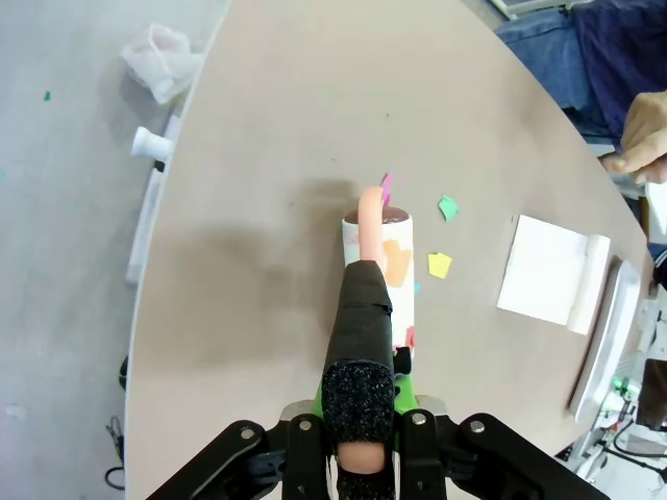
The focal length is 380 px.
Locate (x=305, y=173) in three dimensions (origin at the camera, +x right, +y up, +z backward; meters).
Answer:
(-0.017, 0.051, -0.231)

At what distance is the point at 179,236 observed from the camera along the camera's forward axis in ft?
0.646

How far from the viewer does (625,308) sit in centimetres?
77.2

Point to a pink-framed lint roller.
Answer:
[383, 261]

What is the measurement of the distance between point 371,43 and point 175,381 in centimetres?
25.9

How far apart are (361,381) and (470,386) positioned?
1.114 ft

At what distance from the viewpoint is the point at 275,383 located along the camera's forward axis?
0.809 ft

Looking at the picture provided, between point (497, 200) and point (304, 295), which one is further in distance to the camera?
point (497, 200)

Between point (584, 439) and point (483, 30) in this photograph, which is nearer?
point (483, 30)

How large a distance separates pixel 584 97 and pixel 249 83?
0.601 metres

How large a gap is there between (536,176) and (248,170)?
33.1cm

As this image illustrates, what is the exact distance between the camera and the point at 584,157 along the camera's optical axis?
18.38 inches

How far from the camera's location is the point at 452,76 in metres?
0.286

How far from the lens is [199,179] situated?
19.7 centimetres

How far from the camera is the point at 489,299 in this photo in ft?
1.205

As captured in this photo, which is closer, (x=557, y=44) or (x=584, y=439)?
(x=557, y=44)

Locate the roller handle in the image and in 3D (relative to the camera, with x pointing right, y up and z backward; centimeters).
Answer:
(362,314), at (1.0, -1.9, -12.5)

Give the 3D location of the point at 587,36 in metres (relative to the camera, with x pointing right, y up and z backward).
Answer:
(0.405, 0.349, -0.432)

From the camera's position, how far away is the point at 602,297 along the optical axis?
0.618 m
